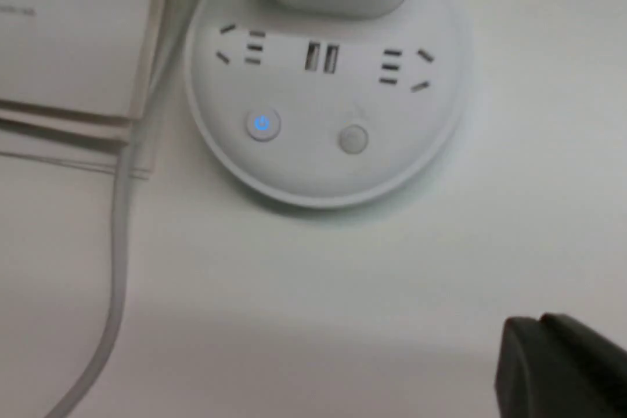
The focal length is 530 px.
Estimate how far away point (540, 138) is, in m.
0.259
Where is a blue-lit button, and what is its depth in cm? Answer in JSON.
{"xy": [261, 123], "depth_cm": 24.0}
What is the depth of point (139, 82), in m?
0.245
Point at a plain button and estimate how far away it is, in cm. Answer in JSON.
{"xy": [352, 139], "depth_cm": 23.6}
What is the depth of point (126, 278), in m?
0.277
